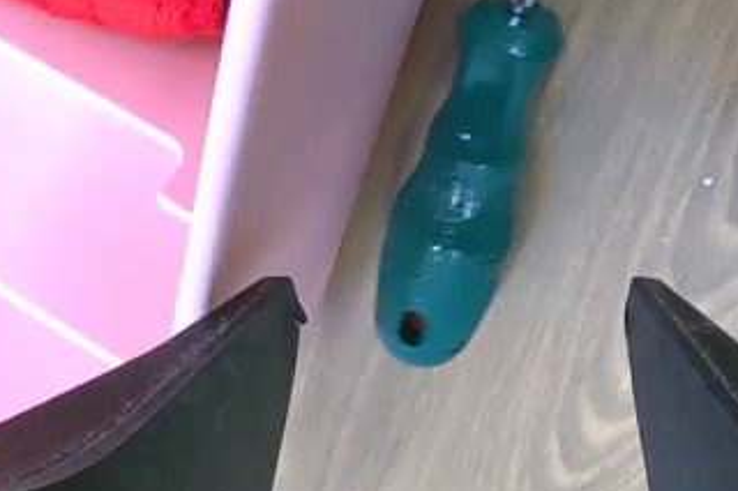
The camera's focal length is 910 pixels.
1. Tell me how far the end effector's fingertips are from the green-handled screwdriver at (464, 185).
A) 17 mm
B) 35 mm
B
